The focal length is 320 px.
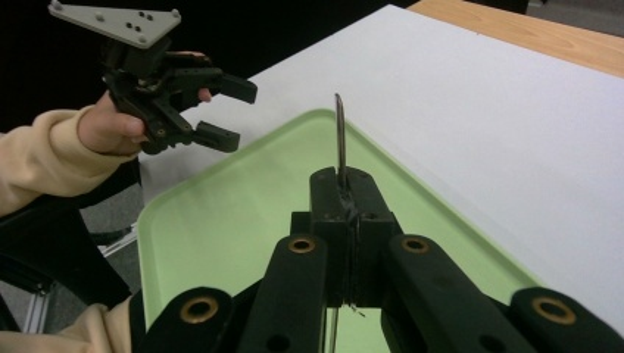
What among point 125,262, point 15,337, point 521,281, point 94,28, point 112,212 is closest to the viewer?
point 521,281

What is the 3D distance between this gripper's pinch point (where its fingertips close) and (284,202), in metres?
0.228

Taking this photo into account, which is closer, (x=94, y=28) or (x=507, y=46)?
(x=94, y=28)

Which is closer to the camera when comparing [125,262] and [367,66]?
[367,66]

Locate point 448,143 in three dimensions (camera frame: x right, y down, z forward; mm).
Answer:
(140, -34, 327)

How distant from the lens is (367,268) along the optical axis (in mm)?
79

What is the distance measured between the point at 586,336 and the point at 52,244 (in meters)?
0.569

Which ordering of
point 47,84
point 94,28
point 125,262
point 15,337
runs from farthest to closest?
point 125,262 > point 47,84 > point 15,337 > point 94,28

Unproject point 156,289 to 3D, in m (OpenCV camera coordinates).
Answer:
(-0.150, 0.109, 0.308)

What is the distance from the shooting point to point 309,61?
0.520 meters

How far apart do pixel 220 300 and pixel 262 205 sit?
28.9 centimetres

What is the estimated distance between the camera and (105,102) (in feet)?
0.980

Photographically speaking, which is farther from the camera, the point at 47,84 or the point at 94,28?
the point at 47,84

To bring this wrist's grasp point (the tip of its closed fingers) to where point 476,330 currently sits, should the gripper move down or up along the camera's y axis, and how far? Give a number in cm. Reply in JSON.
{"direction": "down", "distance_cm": 1.7}

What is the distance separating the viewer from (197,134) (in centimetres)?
29.3

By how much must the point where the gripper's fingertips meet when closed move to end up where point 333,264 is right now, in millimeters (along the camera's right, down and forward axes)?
(-3, 15, -34)

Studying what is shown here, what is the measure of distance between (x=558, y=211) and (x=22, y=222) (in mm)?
572

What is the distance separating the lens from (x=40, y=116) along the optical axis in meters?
0.335

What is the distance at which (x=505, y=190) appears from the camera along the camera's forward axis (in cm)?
27.6

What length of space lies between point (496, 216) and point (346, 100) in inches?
9.24

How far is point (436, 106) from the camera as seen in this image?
14.47 inches

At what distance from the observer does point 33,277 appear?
1.246 m

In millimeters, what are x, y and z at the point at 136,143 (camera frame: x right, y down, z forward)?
(-191, -36, 347)

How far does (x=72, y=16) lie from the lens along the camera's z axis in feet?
0.783

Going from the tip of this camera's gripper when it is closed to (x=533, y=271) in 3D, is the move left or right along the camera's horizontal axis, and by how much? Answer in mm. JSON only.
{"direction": "right", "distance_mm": 152}

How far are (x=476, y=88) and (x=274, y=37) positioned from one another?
69.1 centimetres

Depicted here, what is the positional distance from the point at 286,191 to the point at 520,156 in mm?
228
